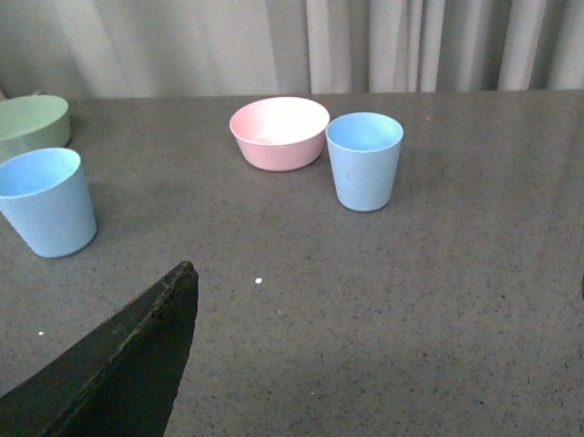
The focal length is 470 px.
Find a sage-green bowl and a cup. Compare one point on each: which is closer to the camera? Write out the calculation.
Sage-green bowl: at (15, 115), depth: about 62.2 cm
Cup: at (41, 220), depth: about 40.0 cm
Compare the depths: 40.0 < 62.2
Closer: cup
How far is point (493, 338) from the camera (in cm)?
35.7
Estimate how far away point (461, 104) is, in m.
0.697
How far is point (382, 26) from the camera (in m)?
0.671
